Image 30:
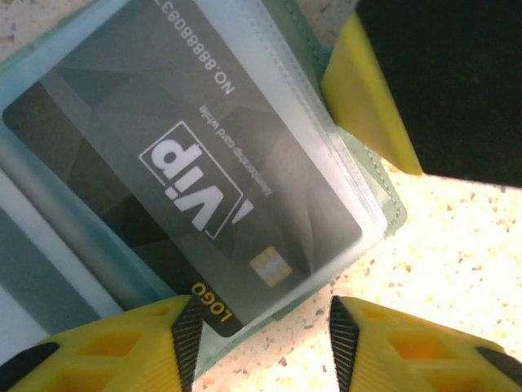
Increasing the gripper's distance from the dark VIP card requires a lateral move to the right.
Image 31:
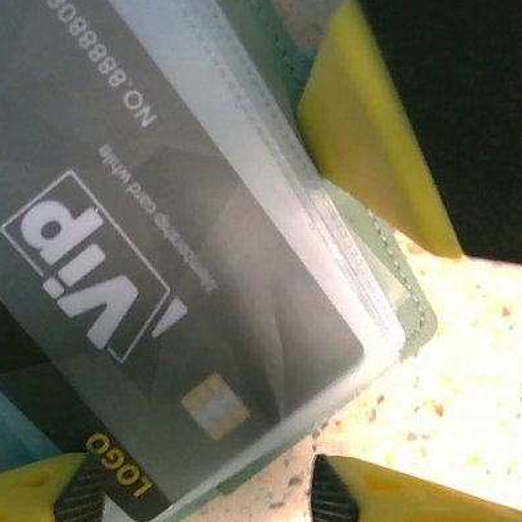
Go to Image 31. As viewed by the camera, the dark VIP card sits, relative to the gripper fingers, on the left.
